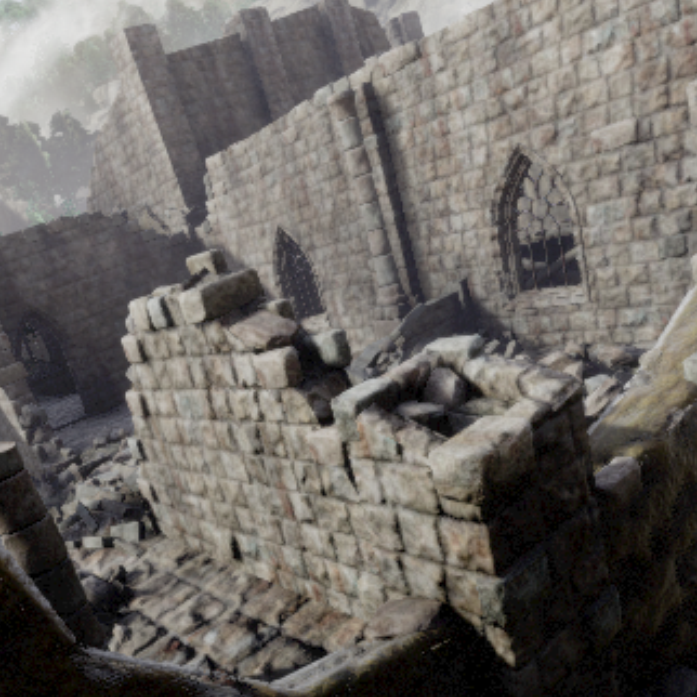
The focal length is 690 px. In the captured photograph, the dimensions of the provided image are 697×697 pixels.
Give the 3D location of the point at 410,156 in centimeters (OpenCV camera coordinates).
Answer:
(126, -435, 1775)

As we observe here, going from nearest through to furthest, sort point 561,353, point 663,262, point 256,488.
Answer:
point 256,488
point 561,353
point 663,262

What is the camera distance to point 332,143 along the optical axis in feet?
63.4

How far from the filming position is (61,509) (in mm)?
13133

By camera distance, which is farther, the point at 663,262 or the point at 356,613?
the point at 663,262

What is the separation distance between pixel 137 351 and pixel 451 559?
540 centimetres

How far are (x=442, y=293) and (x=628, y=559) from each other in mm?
11314

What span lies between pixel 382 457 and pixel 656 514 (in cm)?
326

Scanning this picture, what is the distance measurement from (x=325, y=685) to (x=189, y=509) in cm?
568

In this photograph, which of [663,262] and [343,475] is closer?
[343,475]

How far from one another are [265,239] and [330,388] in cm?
1625

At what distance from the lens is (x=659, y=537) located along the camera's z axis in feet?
24.9

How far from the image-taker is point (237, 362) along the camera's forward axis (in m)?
7.59

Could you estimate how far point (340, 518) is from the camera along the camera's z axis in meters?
7.14

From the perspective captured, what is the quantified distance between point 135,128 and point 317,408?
22844 millimetres

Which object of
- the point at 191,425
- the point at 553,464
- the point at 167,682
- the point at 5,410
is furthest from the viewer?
the point at 5,410

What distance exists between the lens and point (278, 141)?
68.1 ft

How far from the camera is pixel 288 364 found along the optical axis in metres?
6.92

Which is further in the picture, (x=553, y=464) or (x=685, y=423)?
(x=685, y=423)

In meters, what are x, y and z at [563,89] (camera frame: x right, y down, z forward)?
(3.77, -4.61, 14.73)

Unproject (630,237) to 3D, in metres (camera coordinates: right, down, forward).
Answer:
(5.06, -1.91, 14.64)

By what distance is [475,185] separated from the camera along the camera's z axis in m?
16.7

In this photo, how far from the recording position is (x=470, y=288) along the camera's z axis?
58.0 feet
